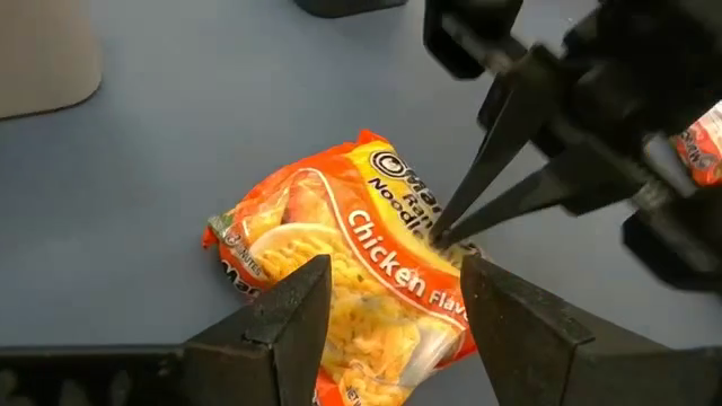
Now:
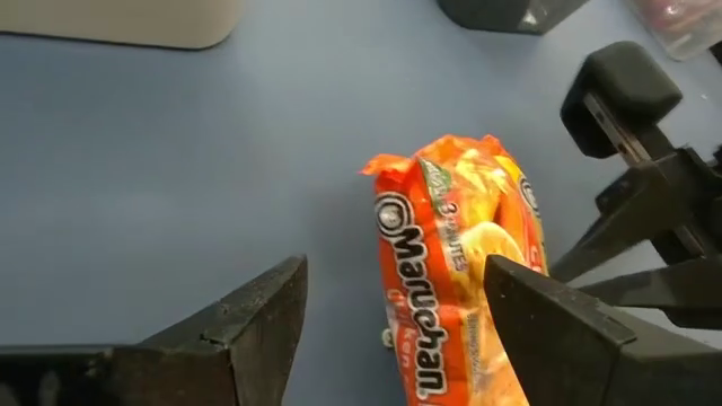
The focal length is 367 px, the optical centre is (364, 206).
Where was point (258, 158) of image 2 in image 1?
[153, 182]
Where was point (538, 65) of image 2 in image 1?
[404, 33]
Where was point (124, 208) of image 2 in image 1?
[39, 254]
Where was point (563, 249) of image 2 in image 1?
[452, 185]
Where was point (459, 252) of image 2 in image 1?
moved
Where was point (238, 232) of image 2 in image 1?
[148, 247]
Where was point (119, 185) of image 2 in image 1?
[29, 237]
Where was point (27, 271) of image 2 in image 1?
out of view
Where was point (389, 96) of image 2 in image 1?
[264, 98]
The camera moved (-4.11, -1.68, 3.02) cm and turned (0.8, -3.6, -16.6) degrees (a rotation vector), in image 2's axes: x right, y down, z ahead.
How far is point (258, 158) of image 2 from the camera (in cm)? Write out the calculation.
In image 1: (153, 182)
Lens distortion: small
With the camera's turn undone = (153, 182) rotated by (-0.8, 3.6, 16.6) degrees = (197, 134)
Shift in x = 197 - 258 = -61 px
Pixels from centre = 197 - 364 = -167 px
Depth = (focal length * move right - pixels from centre * move ahead) / shift = (367 * (-4.11) - (-167) * 3.02) / (-61) = (-1508.37 - (-504.34)) / (-61) = -1004.03 / (-61) = 16.5 cm
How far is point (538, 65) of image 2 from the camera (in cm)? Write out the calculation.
In image 1: (404, 33)
Lens distortion: small
With the camera's turn undone = (404, 33) rotated by (-0.8, 3.6, 16.6) degrees = (474, 59)
Shift in x = 474 - 538 = -64 px
Pixels from centre = 474 - 364 = 110 px
Depth = (focal length * move right - pixels from centre * move ahead) / shift = (367 * (-4.11) - 110 * 3.02) / (-64) = (-1508.37 - 332.2) / (-64) = -1840.57 / (-64) = 28.8 cm
